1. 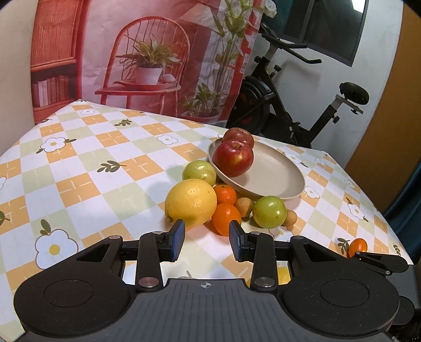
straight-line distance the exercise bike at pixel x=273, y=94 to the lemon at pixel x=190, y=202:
1258 mm.
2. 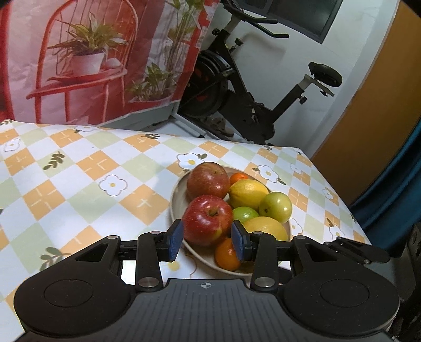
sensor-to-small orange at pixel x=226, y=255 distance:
217 mm.
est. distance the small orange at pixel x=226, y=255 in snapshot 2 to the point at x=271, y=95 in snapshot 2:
1331 mm.
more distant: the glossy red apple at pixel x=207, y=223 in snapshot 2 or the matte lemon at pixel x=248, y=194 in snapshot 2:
The matte lemon.
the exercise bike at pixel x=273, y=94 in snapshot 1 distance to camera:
1208 mm.
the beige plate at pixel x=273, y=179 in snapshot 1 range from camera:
364 mm.
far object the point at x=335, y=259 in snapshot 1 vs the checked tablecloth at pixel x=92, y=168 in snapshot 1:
The checked tablecloth at pixel x=92, y=168 in snapshot 1.
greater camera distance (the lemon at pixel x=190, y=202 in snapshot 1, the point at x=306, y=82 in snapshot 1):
The point at x=306, y=82 in snapshot 1.
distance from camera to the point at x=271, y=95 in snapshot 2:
1269 mm.
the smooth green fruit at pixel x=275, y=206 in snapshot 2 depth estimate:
240 mm.
